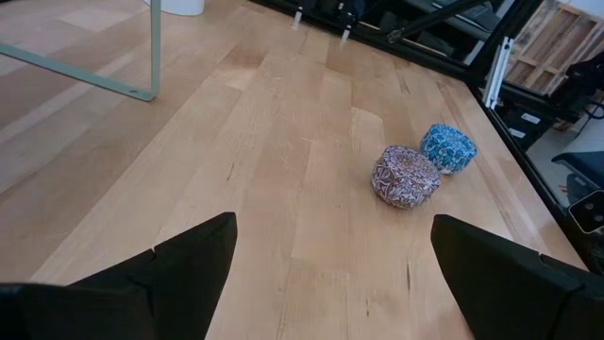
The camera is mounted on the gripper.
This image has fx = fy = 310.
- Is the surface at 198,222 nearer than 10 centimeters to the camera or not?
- no
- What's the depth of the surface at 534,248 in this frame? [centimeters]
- I'd say 33.8 centimeters.
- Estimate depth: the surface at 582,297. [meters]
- Close to 0.055 meters.
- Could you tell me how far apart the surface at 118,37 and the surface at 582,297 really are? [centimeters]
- Estimated: 47.4 centimeters.
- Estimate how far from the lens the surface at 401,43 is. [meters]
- About 0.705 meters.
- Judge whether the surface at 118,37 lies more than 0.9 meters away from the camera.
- no
